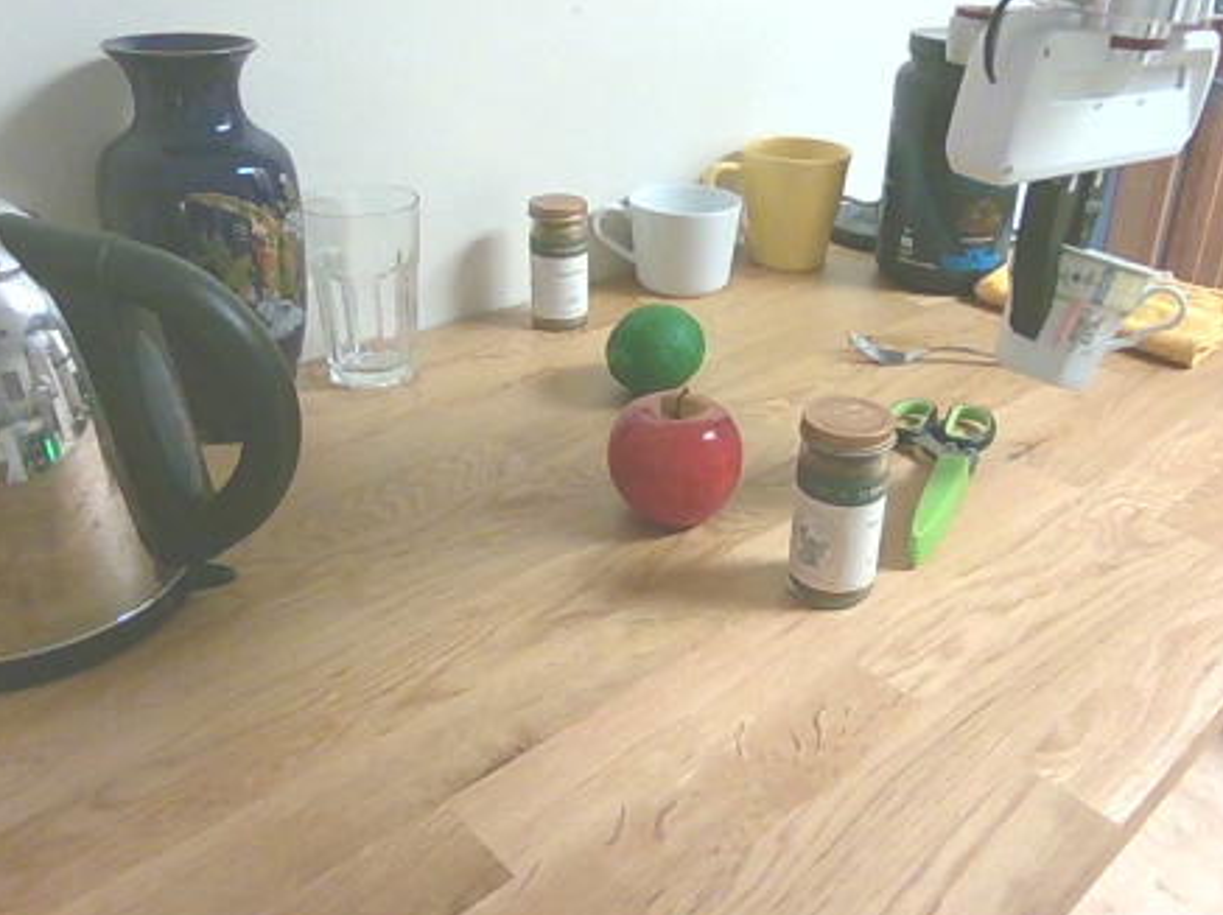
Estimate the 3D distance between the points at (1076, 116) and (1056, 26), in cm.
5.6
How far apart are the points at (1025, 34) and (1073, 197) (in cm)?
11.8
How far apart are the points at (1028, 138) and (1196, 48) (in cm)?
15.1
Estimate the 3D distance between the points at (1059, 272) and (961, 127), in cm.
12.8
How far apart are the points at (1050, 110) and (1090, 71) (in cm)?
3.7
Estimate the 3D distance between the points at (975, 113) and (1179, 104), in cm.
16.8
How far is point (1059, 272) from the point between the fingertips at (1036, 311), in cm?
3.1
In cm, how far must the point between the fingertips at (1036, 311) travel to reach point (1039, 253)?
4.2
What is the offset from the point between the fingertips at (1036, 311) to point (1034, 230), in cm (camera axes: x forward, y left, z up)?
-3.0, 1.1, 4.3
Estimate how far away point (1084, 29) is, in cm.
52.6
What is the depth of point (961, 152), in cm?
53.7
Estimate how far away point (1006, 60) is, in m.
0.512
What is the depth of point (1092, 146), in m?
0.572
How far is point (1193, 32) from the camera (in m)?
0.575
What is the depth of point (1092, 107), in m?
0.558
